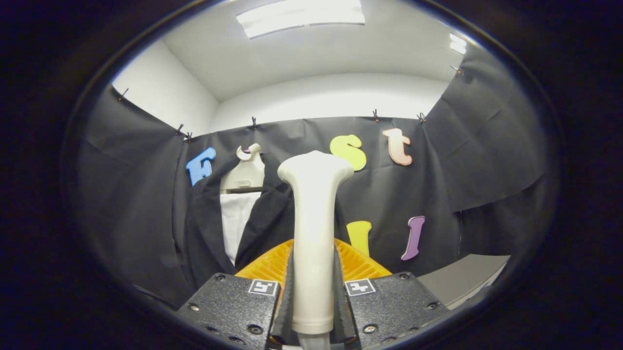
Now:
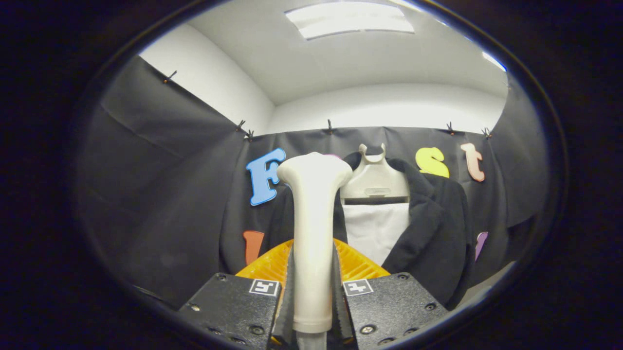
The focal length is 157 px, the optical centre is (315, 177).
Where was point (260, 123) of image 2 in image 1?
[202, 123]
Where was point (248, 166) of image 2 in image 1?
[187, 166]
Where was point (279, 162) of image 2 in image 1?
[210, 160]
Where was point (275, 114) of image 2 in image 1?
[218, 111]
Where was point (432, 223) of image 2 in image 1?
[274, 207]
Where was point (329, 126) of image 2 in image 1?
[253, 123]
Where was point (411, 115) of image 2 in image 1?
[340, 105]
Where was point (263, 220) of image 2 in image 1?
[201, 213]
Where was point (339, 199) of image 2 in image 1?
[217, 190]
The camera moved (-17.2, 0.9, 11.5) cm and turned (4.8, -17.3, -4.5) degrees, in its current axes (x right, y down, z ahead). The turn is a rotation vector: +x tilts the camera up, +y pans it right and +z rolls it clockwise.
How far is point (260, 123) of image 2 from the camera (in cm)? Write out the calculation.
Same point in image 1: (202, 123)
Lens distortion: too large to triangulate
Estimated depth ≈ 165.9 cm
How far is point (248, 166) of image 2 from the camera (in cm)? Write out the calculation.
Same point in image 1: (187, 166)
Lens distortion: too large to triangulate
Estimated depth ≈ 88.2 cm
